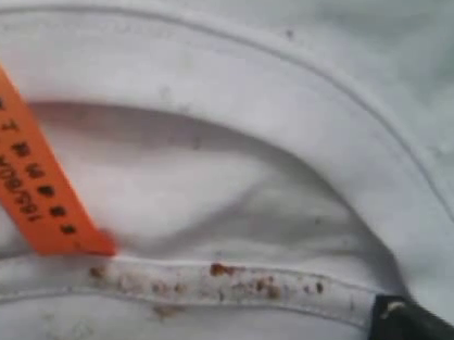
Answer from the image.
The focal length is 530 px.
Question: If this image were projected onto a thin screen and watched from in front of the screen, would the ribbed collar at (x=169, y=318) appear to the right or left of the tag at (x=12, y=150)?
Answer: right

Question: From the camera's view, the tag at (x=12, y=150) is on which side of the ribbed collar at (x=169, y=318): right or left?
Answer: left

